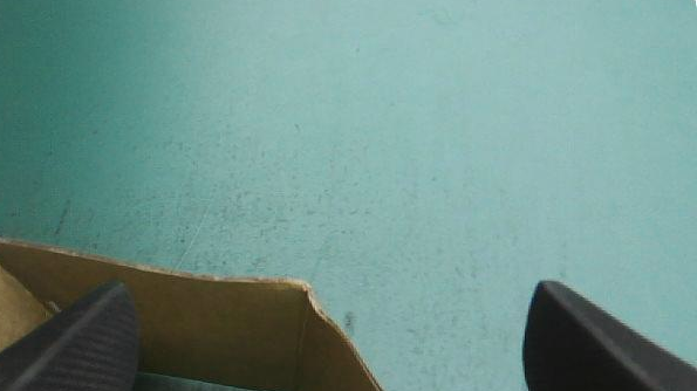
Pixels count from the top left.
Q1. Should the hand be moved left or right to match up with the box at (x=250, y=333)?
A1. left

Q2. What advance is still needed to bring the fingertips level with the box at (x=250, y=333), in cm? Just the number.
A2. 12.6

